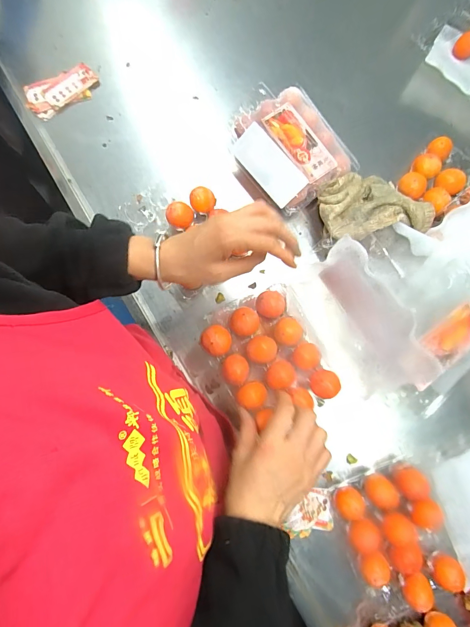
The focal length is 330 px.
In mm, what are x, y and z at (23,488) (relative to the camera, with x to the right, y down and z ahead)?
(-86, 71, 134)

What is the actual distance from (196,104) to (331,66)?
274mm

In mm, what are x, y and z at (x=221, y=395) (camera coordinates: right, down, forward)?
(-21, 131, 531)

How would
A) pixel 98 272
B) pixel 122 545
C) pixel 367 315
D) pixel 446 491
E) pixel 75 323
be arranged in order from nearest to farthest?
1. pixel 122 545
2. pixel 75 323
3. pixel 98 272
4. pixel 367 315
5. pixel 446 491

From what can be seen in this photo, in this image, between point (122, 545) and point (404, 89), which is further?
point (404, 89)

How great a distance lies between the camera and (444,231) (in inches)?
20.41

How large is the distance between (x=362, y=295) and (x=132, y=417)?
314mm

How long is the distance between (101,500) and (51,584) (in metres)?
0.039

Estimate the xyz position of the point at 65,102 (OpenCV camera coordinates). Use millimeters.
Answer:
(-303, -379, 594)

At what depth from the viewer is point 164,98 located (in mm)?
610

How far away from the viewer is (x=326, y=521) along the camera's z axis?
0.462 metres

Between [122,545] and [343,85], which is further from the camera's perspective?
[343,85]

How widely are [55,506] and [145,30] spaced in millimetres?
806

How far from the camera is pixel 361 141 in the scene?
630 millimetres

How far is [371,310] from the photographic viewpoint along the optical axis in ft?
1.349

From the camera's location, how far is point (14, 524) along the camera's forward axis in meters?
0.128

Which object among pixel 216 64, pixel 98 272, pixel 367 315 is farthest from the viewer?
pixel 216 64

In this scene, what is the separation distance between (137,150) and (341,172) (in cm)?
36.1

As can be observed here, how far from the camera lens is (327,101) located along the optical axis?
2.075 ft

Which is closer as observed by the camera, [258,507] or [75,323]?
[75,323]

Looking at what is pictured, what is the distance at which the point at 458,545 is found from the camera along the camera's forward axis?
46.2 centimetres

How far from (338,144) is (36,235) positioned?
497 millimetres

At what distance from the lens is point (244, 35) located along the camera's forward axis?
2.130 feet
